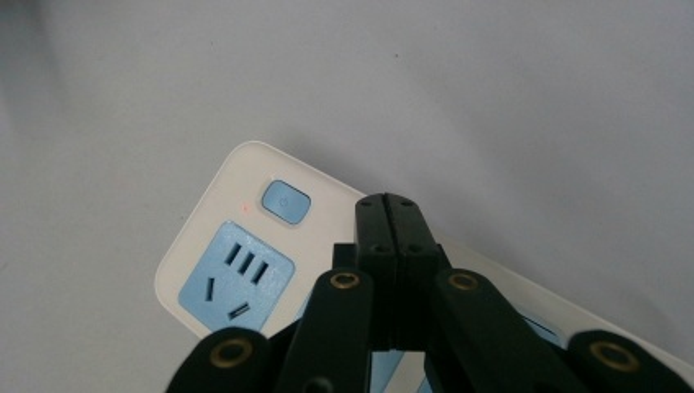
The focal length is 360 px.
**Question:** Pixel 59,352 from pixel 85,205, distance in centimetres?
**Answer:** Around 7.2cm

**Question:** Point to a blue socket.
**Answer:** 234,277

**Question:** Along the viewing direction, how far away is the blue power button at 283,200 in centimetres?
**Answer:** Around 12.6cm

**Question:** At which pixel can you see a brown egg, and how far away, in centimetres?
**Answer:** No brown egg in this image

